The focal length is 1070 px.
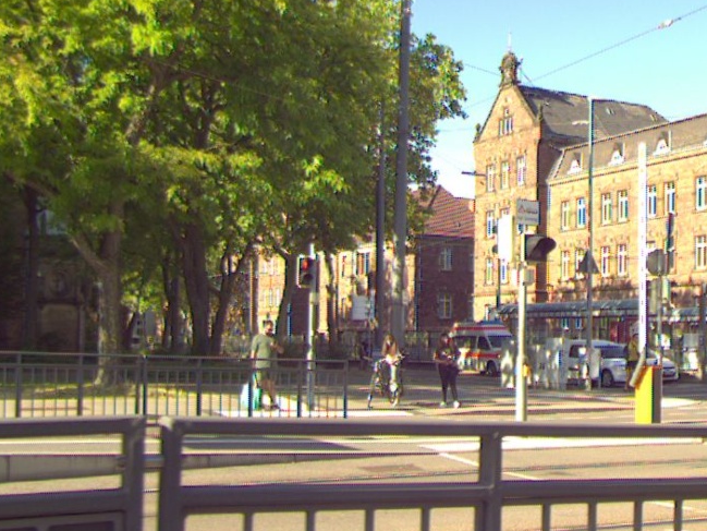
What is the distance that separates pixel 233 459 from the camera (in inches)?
459

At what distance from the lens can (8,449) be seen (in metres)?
10.7

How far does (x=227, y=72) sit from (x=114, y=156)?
3.19 m

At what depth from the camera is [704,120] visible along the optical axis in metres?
68.8

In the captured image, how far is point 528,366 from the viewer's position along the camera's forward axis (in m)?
32.8

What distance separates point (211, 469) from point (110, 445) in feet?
3.59

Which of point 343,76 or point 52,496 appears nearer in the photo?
point 52,496

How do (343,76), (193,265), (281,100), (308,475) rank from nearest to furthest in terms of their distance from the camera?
1. (308,475)
2. (281,100)
3. (343,76)
4. (193,265)

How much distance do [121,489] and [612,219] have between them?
70.3 metres

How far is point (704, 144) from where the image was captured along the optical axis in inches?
2694

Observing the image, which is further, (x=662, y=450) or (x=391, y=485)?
(x=662, y=450)

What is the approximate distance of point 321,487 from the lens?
9.94 m

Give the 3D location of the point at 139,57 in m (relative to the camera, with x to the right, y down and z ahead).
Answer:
(-4.51, -4.29, 24.02)

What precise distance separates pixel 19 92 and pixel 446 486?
17123 mm

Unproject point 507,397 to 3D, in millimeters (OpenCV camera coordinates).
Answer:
(3471, 2833, 23653)

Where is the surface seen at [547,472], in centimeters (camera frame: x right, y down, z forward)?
(202, 207, 1088)

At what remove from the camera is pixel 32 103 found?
68.0ft

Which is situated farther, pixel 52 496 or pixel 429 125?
pixel 429 125

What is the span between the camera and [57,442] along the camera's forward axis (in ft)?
37.1

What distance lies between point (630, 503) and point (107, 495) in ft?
14.7

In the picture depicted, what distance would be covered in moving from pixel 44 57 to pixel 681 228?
51.8 metres

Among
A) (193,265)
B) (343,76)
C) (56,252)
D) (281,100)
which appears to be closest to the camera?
(281,100)

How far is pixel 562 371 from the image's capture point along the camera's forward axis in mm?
31853
